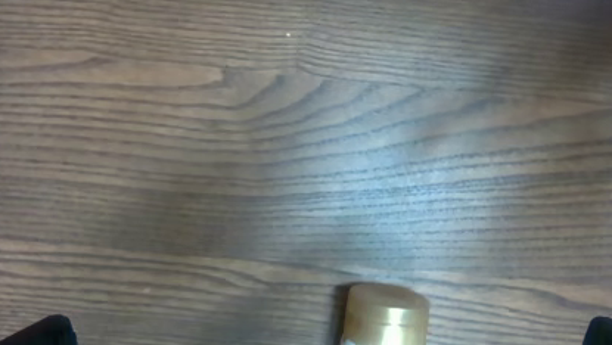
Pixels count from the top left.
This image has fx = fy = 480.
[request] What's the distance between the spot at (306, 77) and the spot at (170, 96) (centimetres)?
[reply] 8.8 centimetres
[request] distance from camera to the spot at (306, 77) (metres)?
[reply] 0.313 metres
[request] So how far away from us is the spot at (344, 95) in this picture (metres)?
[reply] 0.312 metres
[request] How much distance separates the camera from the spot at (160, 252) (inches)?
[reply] 12.0 inches
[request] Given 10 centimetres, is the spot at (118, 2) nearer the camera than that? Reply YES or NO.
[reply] NO
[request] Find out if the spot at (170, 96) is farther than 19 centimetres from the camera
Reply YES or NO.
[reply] YES
